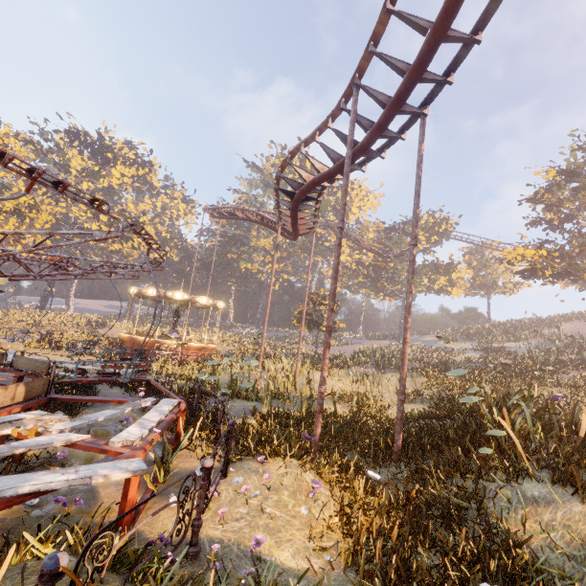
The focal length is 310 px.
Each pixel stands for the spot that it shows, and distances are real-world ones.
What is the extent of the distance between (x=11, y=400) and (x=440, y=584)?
22.8 ft

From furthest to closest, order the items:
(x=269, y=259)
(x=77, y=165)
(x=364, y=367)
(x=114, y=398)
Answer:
(x=269, y=259) > (x=77, y=165) > (x=364, y=367) > (x=114, y=398)

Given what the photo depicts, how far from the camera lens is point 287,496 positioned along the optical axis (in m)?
5.26

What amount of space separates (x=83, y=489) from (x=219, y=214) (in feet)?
97.5

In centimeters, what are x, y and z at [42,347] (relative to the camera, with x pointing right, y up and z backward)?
(-1582, -343, -1932)

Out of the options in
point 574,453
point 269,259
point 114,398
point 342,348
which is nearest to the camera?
point 574,453

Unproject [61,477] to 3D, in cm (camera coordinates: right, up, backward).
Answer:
(-236, -188, -310)

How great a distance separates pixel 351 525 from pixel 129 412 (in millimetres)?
6943

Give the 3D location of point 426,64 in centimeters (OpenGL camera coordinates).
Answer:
(299, 511, -692)

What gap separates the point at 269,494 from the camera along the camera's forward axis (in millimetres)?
5221

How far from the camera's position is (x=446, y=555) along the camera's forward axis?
4.02 meters

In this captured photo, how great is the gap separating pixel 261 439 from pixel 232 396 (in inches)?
193

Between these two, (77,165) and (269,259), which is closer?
(77,165)

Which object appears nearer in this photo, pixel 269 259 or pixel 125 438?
pixel 125 438

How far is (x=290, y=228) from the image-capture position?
17487 mm

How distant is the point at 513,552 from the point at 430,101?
32.6 ft

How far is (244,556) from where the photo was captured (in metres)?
4.10

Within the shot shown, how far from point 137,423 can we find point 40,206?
34445 mm

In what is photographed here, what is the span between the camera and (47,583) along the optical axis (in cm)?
199

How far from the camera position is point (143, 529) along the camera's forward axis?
4409 mm

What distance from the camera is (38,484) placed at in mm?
2925

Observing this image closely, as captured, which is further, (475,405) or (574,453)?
(475,405)

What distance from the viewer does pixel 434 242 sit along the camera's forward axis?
45.5 m
